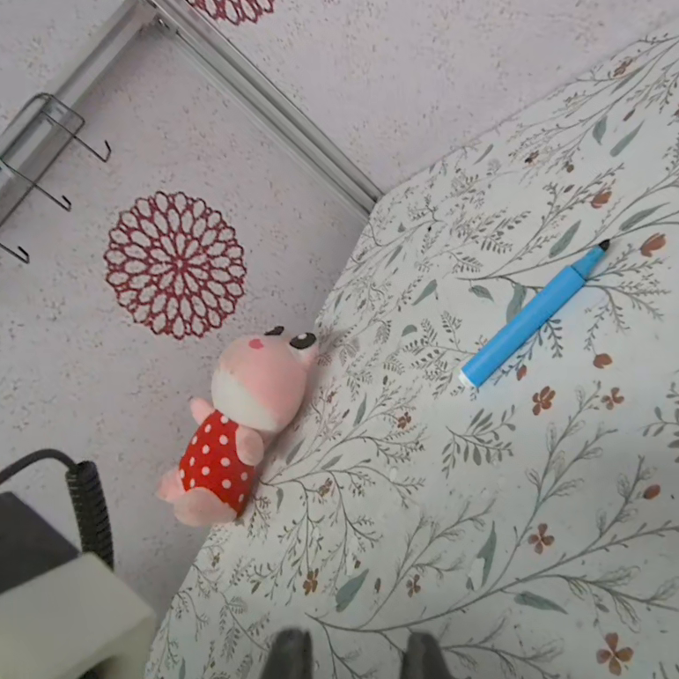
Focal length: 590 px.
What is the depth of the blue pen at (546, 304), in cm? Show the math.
Physical size ≈ 12.2 cm
Endpoints: (466, 382), (612, 240)
Size in the image = √((612 - 466)² + (382 - 240)²) = 204 px
Distance from the camera = focal length × physical size / size in the image = 590 × 12.2 / 204 = 35.3 cm
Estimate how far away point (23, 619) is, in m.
0.100
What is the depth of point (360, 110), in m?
0.748
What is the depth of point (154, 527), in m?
0.665
